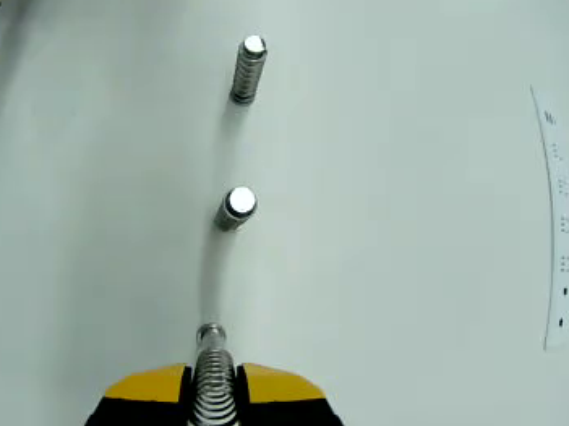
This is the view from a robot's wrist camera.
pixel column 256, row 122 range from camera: 22.3 cm
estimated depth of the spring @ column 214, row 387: 10.1 cm
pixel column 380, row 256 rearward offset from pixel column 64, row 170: 4.4 cm
